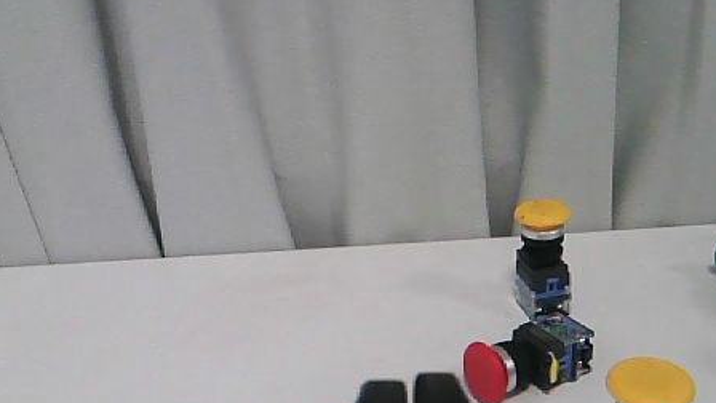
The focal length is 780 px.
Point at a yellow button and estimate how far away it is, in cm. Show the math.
Position in the image: (648, 386)
Endpoints: (608, 385), (694, 385)
Size in pixels = 694 − 608 = 86 px
Real size ≈ 3.6 cm
Depth = focal length × real size ÷ size in pixels = 780 × 3.6 ÷ 86 = 32.7 cm
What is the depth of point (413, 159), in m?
0.643
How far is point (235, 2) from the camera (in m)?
0.604
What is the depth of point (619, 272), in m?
0.603
